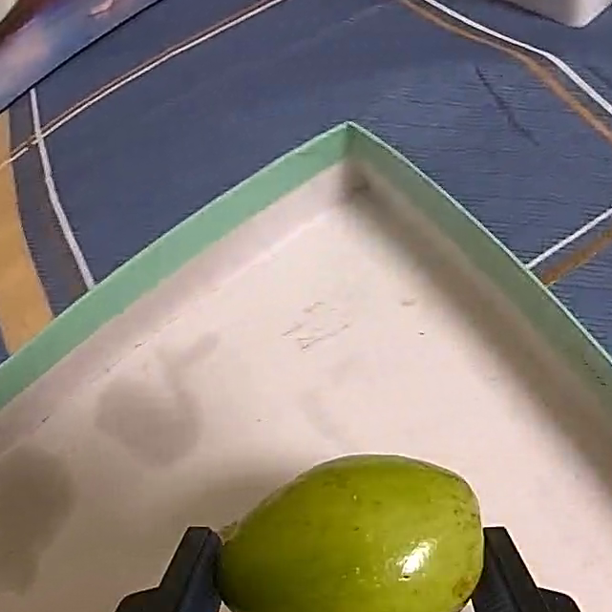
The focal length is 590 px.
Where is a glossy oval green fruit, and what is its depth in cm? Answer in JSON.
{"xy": [362, 555], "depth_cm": 9.2}
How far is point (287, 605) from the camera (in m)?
0.094
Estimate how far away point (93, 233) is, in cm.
22.3
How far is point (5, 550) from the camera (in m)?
0.182
